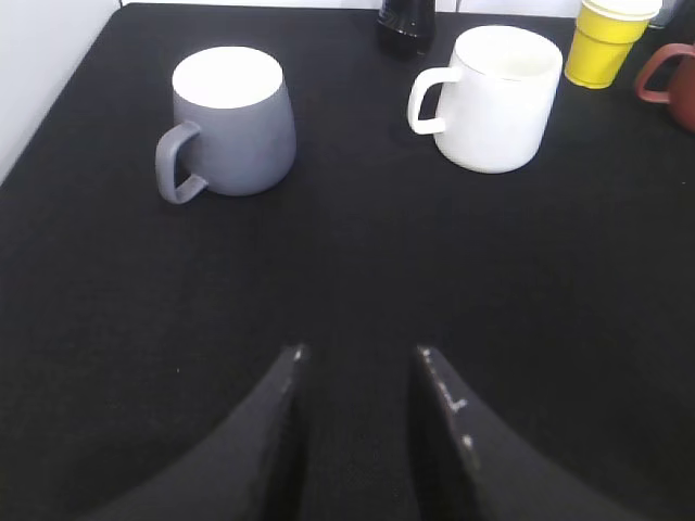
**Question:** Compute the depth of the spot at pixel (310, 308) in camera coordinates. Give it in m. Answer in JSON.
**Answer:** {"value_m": 0.328}

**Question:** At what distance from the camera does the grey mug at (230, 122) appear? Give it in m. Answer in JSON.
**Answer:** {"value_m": 0.343}

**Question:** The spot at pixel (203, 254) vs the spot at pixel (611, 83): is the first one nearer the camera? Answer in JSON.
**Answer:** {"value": true}

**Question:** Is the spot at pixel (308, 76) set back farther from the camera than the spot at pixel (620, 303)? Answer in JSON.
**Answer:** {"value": true}

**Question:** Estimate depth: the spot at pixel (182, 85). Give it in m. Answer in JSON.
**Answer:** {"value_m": 0.353}

